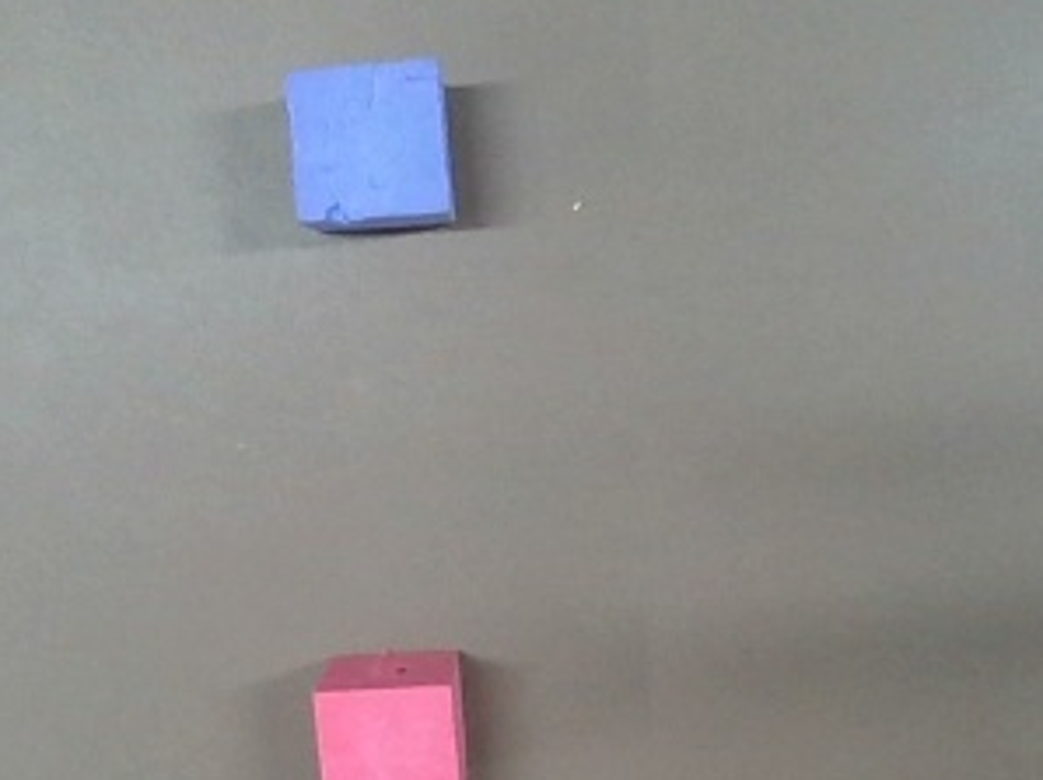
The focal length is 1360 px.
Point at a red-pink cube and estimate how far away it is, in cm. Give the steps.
Position in the image: (393, 736)
Opposite edges: (316, 736), (467, 736)
Apparent span = 467 − 316 = 151 px
Real span ≈ 6.5 cm
Distance = focal length × real span ÷ apparent span = 1360 × 6.5 ÷ 151 = 58.5 cm
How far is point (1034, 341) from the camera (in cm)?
60.0
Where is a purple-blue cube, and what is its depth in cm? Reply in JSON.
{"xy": [372, 152], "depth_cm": 53.6}
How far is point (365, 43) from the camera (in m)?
0.582
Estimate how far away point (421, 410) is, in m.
0.613
